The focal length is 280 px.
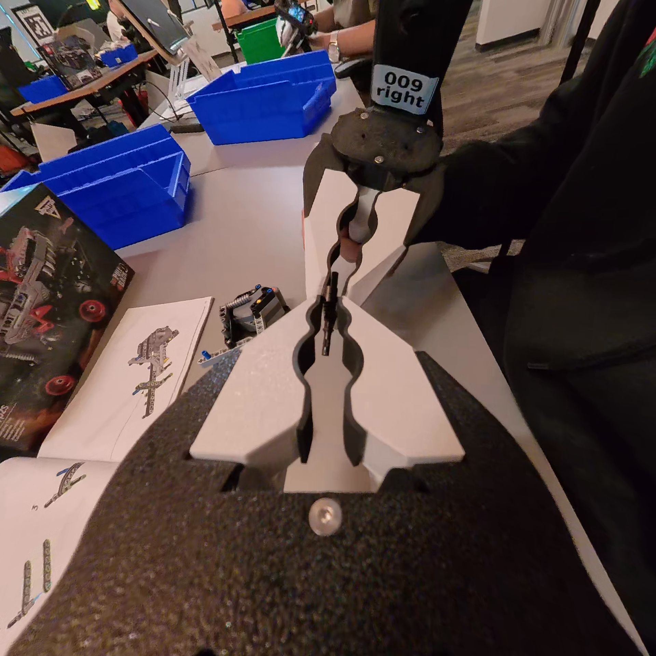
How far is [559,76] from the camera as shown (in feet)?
7.253

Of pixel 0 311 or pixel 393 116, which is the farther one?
pixel 0 311

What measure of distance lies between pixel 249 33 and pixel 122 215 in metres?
1.230

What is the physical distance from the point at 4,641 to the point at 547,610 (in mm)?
335

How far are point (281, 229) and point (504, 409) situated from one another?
14.06 inches

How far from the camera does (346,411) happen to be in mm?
76

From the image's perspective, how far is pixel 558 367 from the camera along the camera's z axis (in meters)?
0.166

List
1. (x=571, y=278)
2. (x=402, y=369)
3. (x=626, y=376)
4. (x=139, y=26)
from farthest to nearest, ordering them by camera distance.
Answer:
(x=139, y=26)
(x=571, y=278)
(x=626, y=376)
(x=402, y=369)

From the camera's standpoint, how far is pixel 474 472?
2.40 inches

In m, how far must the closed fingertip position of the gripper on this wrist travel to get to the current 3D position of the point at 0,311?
0.322

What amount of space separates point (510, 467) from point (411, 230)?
13.9cm

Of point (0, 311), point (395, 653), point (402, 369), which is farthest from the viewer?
point (0, 311)

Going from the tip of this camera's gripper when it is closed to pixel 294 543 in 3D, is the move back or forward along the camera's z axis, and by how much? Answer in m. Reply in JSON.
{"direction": "back", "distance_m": 0.106}

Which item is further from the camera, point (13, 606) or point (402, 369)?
point (13, 606)

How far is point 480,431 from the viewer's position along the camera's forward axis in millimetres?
70

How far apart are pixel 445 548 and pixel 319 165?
20.0 centimetres

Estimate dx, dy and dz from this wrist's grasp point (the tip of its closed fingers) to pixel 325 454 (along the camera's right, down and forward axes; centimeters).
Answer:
(-0.2, 11.4, 6.3)

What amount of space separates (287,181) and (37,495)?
1.675ft

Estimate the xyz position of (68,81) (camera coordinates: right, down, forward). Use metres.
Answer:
(-2.063, -1.965, 2.191)

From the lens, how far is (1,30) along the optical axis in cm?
345.2

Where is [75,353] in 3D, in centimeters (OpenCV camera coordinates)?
(-29.0, 3.0, 31.6)

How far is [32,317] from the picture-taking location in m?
0.280

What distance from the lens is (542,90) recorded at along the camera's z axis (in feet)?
6.946

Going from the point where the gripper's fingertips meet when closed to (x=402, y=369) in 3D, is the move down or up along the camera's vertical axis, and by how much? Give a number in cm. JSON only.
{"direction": "down", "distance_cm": 2.8}

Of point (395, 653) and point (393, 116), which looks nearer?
point (395, 653)

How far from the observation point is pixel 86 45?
242.4cm

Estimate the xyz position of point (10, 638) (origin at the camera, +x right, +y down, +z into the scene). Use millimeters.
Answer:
(-214, 209, 185)
